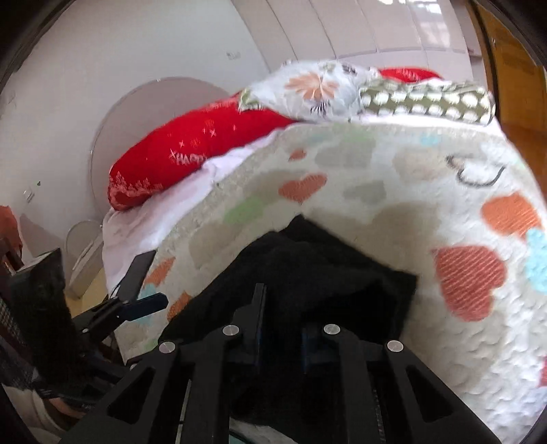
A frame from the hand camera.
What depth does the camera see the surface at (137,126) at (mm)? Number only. 1140
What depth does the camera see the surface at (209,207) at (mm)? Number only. 464
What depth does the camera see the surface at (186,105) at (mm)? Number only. 1389
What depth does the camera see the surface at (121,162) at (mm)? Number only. 687
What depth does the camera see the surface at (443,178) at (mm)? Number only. 235
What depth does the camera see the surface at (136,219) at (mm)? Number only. 736
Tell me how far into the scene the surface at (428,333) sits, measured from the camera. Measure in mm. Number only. 131
